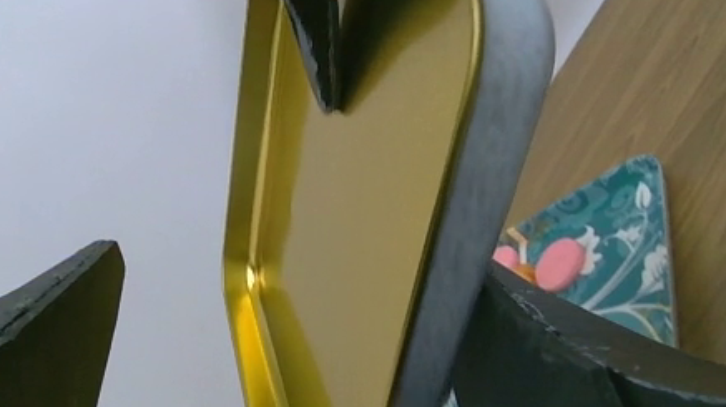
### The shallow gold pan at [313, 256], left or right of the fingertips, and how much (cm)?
right by 1.2

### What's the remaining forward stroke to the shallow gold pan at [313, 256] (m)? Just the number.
0.035

